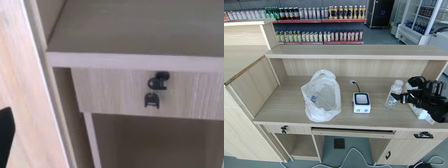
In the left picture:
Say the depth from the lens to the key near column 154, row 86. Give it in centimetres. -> 52.5 cm.
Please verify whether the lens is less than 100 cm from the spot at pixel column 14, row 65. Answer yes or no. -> Yes.
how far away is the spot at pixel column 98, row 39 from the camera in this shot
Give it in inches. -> 20.8 in.
